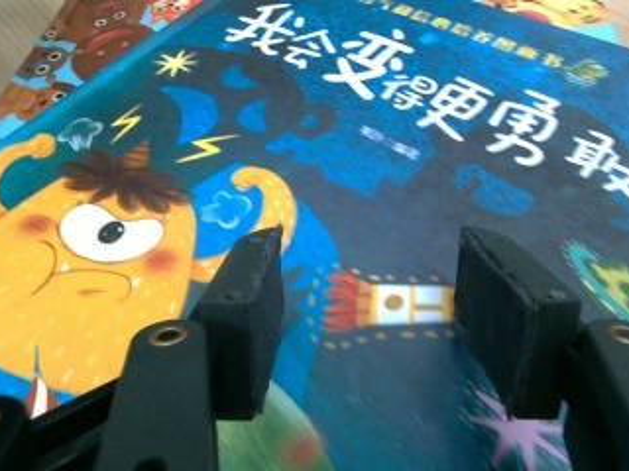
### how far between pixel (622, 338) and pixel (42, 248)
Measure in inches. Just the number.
6.0

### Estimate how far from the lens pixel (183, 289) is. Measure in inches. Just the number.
4.9

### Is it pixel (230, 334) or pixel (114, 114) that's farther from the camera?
pixel (114, 114)

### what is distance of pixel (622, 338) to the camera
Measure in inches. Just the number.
2.4

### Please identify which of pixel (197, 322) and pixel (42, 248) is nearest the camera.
pixel (197, 322)

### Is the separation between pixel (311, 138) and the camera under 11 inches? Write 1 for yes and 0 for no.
1

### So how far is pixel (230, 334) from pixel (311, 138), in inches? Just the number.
3.7

